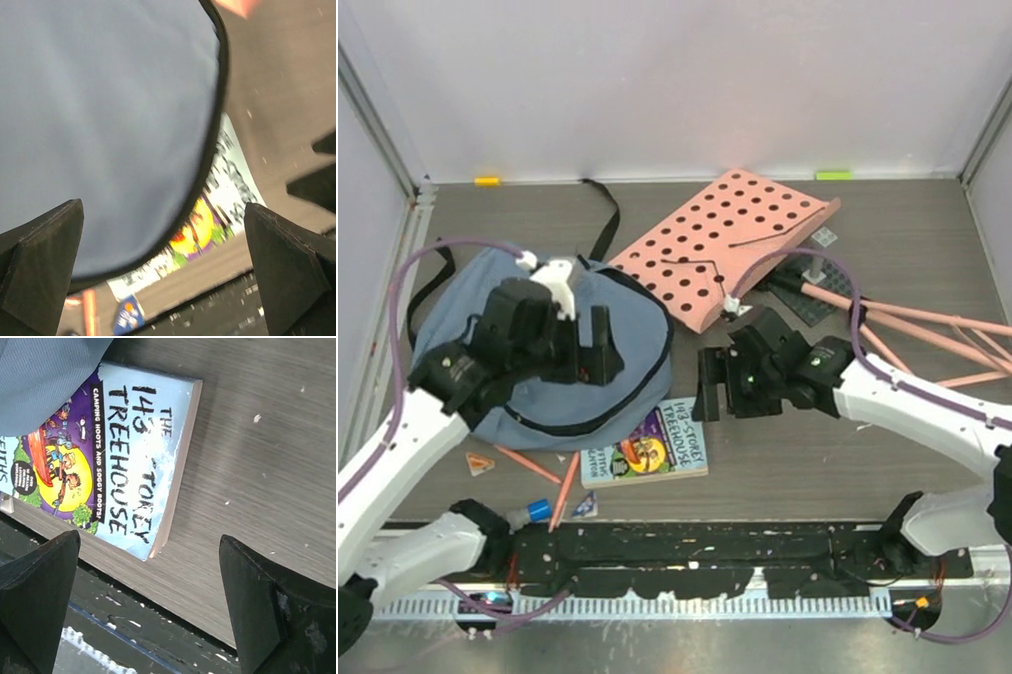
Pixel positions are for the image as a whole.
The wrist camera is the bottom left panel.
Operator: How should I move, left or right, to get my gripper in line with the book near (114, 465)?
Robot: Left!
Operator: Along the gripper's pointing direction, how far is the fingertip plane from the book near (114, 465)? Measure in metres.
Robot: About 0.086 m, forward only.
